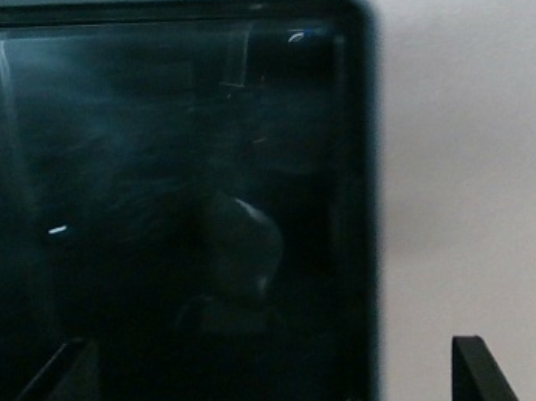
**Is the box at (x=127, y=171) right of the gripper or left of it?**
Should be left.

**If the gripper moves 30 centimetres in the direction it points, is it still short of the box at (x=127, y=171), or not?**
no

